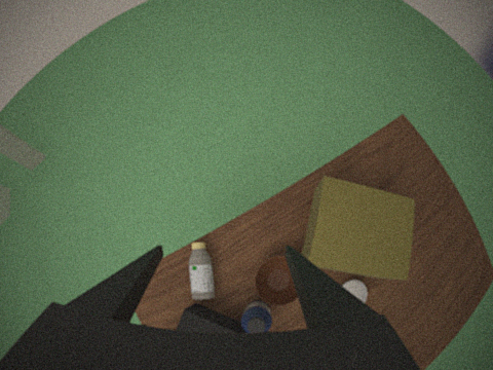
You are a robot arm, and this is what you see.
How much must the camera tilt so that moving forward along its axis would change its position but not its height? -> about 70 degrees
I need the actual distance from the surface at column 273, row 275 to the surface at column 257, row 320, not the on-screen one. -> about 138 millimetres
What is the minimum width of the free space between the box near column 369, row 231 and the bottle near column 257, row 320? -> about 113 millimetres
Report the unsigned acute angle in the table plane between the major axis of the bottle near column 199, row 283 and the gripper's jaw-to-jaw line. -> about 84 degrees
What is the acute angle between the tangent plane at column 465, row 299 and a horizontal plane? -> about 0 degrees
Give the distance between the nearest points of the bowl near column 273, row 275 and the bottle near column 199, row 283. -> about 88 millimetres
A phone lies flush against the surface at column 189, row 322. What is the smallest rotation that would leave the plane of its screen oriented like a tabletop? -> about 0 degrees
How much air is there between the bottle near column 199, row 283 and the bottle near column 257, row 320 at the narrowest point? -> about 68 millimetres
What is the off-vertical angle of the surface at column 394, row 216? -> about 90 degrees
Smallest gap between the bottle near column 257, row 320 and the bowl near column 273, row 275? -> about 7 millimetres
